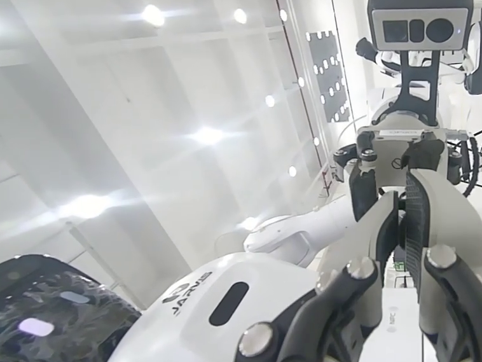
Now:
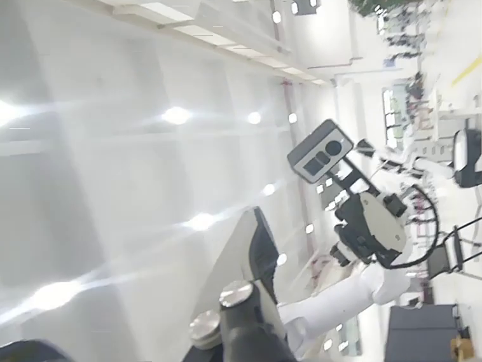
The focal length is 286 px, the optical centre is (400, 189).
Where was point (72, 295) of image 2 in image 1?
[105, 208]
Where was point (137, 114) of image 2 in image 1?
[108, 14]
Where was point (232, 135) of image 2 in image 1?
[219, 38]
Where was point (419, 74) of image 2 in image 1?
out of view
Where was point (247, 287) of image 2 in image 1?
moved
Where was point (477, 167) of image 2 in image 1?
out of view
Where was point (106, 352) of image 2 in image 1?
[150, 253]
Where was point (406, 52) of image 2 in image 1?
out of view
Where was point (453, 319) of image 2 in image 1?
hidden
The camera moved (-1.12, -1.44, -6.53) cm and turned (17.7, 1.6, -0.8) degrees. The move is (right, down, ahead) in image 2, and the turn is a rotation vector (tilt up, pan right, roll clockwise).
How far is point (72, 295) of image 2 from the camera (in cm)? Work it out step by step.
Same point in image 1: (105, 208)
Lens distortion: small
Corrected for the turn = (105, 208) rotated by (-17.7, -1.6, 0.8) degrees = (65, 299)
Shift in x = 65 − 72 = -7 px, too small to triangulate
Depth by eye ≈ 325.7 cm
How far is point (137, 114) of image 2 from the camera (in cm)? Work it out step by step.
Same point in image 1: (108, 14)
Lens distortion: small
Corrected for the turn = (108, 14) rotated by (-17.7, -1.6, 0.8) degrees = (132, 113)
Shift in x = 132 − 137 = -5 px, too small to triangulate
Depth by eye ≈ 397.7 cm
